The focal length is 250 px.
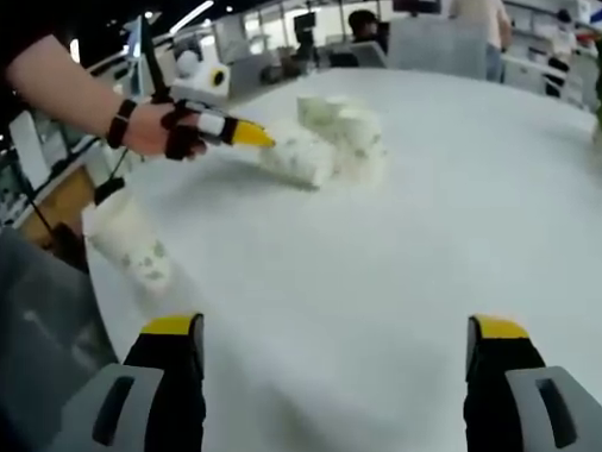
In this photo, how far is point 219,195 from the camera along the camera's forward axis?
1.146 feet

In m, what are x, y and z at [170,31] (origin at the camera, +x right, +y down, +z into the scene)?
(-3.313, -4.452, 4.070)

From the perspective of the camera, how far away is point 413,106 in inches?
19.09

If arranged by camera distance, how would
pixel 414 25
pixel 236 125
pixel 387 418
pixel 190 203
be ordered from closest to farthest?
1. pixel 387 418
2. pixel 236 125
3. pixel 190 203
4. pixel 414 25

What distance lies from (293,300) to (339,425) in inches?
4.19

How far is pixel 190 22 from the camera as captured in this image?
4.008m

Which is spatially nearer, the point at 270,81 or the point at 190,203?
the point at 190,203

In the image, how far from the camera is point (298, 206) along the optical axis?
29.2 centimetres

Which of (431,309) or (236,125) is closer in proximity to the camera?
(431,309)

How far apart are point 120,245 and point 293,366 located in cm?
17.6

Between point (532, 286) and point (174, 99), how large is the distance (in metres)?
0.464

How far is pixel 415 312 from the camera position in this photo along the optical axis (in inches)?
6.57

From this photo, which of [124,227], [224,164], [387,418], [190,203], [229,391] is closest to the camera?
[387,418]

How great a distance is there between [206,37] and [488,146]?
20.710ft

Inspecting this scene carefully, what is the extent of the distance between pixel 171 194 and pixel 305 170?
0.248 m

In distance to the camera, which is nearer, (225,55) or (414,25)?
(414,25)

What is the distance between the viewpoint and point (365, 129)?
263 millimetres

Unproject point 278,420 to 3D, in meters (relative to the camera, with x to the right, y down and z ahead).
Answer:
(-0.019, 0.128, 0.130)

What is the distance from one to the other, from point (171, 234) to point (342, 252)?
0.222m

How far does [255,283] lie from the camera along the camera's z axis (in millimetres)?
222

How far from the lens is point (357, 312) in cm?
18.0

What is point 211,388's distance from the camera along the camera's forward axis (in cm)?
15.3

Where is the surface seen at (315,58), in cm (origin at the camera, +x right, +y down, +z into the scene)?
(21.7, -345.6, 442.4)
